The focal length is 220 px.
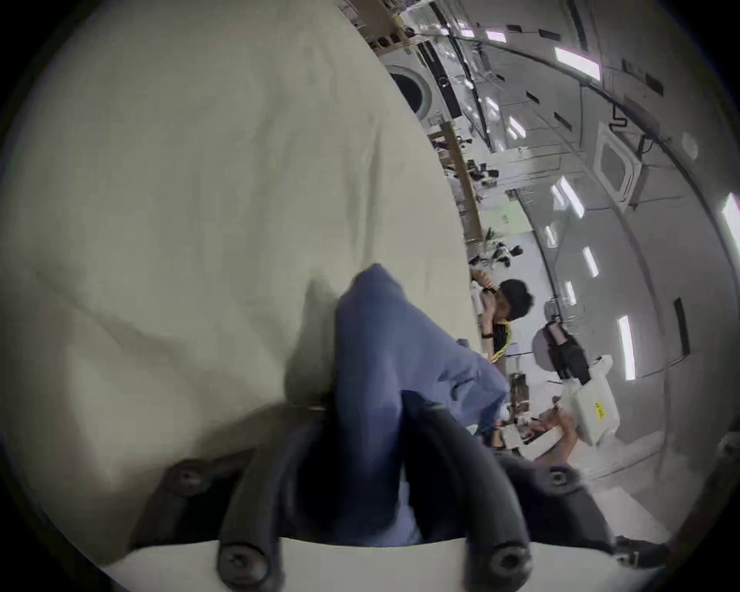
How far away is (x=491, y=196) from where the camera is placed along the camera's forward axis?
223.56 inches

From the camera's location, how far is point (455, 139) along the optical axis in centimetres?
120.5

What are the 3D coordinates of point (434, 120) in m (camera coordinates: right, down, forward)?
(0.417, -1.145, 1.086)

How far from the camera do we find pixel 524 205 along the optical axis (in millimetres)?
7713

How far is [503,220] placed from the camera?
4.50 m

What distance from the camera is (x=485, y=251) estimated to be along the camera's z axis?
3.92 meters

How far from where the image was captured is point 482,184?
11.981 feet

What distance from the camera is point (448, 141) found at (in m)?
1.26

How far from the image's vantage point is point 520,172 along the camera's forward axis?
491.1cm

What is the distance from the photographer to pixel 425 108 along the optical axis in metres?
1.01

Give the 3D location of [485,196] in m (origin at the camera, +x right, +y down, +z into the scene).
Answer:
(3.621, -3.149, 5.819)
